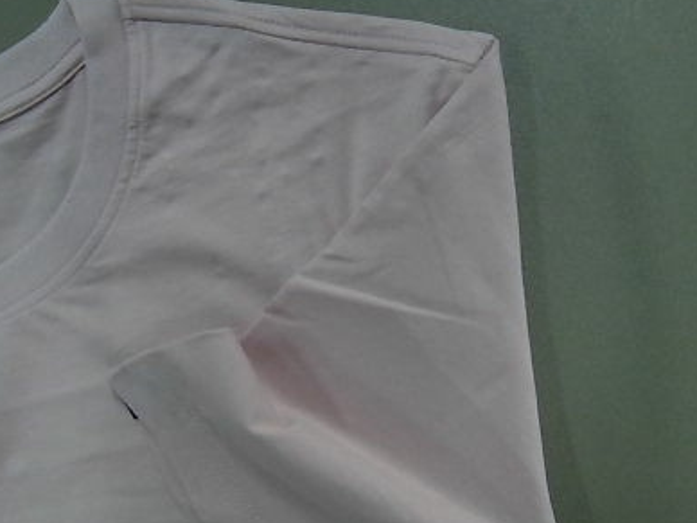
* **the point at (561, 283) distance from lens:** 28 centimeters
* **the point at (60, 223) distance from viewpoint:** 31 centimeters
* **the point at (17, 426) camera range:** 30 centimeters
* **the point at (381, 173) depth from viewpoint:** 29 centimeters
